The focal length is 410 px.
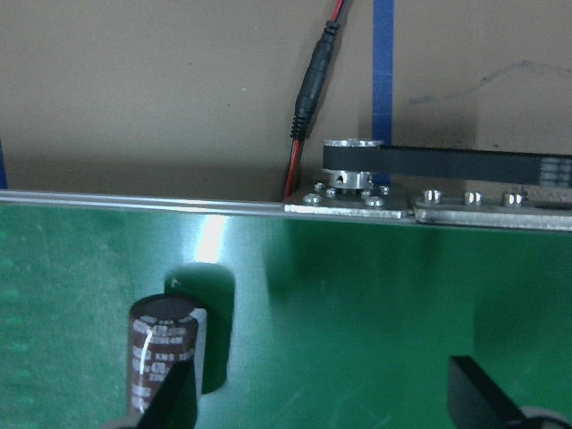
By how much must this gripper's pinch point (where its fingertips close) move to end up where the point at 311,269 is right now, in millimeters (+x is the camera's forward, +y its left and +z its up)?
(4, 3, 37)

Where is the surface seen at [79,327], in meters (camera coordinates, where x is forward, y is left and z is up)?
(0.195, 0.101, -0.055)

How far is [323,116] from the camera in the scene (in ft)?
0.71

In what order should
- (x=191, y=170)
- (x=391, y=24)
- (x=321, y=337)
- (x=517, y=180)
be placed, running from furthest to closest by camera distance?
1. (x=191, y=170)
2. (x=391, y=24)
3. (x=321, y=337)
4. (x=517, y=180)

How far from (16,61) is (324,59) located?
0.19m

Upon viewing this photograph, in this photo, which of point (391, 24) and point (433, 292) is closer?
point (433, 292)

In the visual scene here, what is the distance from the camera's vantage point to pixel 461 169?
155 millimetres

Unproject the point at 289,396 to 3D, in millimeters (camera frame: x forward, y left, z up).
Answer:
(179, 1, -80)

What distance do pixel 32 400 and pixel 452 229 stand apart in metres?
0.22

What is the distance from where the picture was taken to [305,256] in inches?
6.42

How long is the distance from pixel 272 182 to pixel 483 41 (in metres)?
0.12

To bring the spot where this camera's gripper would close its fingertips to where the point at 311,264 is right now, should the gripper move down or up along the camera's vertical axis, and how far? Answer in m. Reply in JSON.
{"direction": "up", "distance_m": 0.039}

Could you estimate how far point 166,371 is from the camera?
0.530ft

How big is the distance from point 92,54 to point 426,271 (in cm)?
21.6

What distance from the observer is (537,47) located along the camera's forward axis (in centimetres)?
19.1

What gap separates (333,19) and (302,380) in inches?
6.66

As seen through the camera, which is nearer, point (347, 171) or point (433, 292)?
point (433, 292)

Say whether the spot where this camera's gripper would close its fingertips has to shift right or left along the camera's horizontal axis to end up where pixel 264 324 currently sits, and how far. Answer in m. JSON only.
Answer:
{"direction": "left", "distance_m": 0.022}

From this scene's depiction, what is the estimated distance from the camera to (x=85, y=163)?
0.823 feet

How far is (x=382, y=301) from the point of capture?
161 mm

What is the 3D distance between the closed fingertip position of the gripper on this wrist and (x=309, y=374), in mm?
18

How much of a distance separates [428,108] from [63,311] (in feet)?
0.66

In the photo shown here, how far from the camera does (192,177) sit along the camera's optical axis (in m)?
0.24

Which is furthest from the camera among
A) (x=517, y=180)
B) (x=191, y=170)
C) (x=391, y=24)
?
(x=191, y=170)

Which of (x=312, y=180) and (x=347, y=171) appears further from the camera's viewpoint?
(x=312, y=180)

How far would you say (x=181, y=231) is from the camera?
0.565ft

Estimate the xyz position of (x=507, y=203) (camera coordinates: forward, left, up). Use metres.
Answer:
(0.148, -0.077, 0.003)
